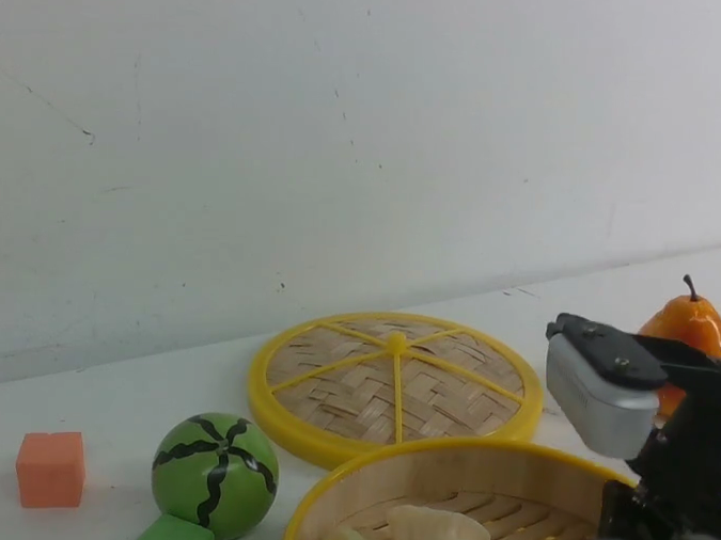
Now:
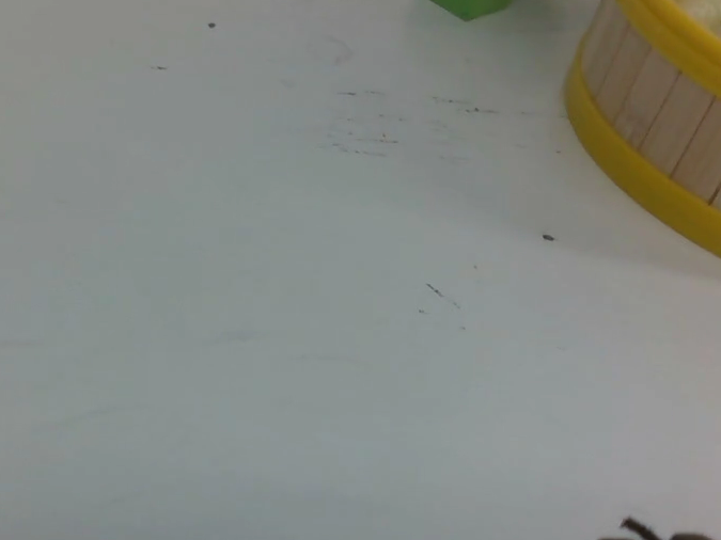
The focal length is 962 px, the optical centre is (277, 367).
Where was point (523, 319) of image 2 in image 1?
out of view
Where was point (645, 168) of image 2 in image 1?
out of view
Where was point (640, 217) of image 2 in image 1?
out of view
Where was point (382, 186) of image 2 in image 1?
out of view
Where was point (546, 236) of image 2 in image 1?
out of view
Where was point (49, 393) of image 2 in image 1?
out of view
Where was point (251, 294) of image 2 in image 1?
out of view
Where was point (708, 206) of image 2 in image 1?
out of view
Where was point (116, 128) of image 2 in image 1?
out of view
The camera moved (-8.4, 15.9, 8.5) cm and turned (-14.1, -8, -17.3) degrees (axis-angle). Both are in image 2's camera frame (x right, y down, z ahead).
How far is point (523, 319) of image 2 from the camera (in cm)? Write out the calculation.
Match in image 1: out of view, so can't triangulate
Estimated depth ≈ 31.0 cm
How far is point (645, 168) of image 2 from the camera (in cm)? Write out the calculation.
Match in image 1: out of view, so can't triangulate
Estimated depth ≈ 36.8 cm
